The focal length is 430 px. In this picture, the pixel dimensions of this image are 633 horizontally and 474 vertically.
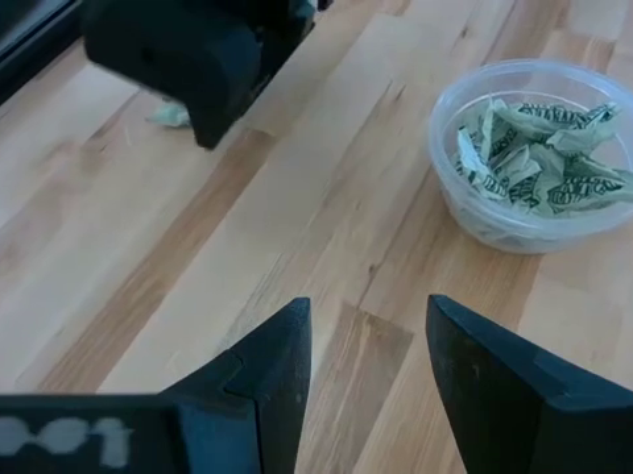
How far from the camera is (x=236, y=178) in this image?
0.28 metres

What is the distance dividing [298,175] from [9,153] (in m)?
0.22

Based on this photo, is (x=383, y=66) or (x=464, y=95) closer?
(x=464, y=95)

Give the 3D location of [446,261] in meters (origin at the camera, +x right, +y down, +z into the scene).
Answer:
(0.071, 0.013, 0.230)

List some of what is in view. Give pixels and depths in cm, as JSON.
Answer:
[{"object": "translucent bin", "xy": [547, 156], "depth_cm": 20.1}]

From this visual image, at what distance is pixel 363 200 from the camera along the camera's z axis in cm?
25.6

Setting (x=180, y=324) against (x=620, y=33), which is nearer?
(x=180, y=324)

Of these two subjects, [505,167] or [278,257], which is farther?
[278,257]

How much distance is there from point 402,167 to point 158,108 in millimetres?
186

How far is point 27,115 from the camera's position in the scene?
1.096ft

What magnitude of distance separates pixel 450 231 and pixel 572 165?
7.0 centimetres

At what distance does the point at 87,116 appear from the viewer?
325 millimetres

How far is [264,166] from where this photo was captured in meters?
0.28

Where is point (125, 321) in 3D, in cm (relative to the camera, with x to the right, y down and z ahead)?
(-10.4, 4.7, 23.7)

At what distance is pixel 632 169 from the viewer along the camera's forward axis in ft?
0.62

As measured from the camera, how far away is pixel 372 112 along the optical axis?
0.29 metres

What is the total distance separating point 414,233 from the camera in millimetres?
241

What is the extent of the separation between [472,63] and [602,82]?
0.11 metres
